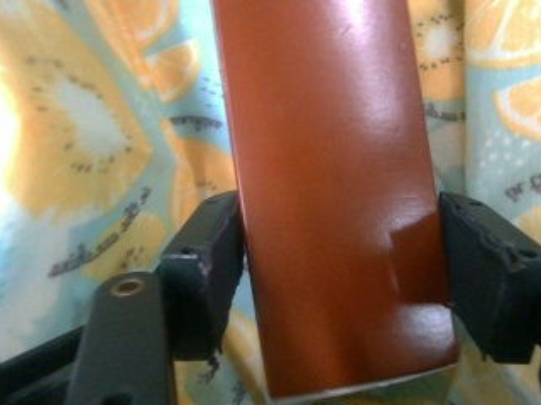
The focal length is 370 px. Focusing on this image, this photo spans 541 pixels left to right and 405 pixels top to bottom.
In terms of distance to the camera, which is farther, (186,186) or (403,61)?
(186,186)

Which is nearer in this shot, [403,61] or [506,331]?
[506,331]

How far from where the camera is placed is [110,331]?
5.7cm

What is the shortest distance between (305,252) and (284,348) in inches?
0.92

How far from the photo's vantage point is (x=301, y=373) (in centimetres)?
8.6

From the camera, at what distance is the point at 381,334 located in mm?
85

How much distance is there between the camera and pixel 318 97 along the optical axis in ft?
0.291

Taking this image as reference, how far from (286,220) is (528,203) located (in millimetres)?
60

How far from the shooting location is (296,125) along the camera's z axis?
0.089m

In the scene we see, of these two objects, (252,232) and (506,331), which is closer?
(506,331)

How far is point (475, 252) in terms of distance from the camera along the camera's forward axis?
2.83 inches

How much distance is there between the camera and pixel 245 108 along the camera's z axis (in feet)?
0.296

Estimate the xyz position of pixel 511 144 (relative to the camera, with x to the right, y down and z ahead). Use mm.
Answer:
(63, -15, 90)

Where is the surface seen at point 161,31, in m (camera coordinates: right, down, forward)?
(-0.039, -0.062, 0.136)

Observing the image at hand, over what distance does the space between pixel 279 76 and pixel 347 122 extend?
2.0 cm

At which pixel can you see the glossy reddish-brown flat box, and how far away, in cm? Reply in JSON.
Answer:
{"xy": [333, 193], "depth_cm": 8.8}

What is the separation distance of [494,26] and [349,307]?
3.39 inches

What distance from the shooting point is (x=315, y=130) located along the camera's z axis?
0.089 m
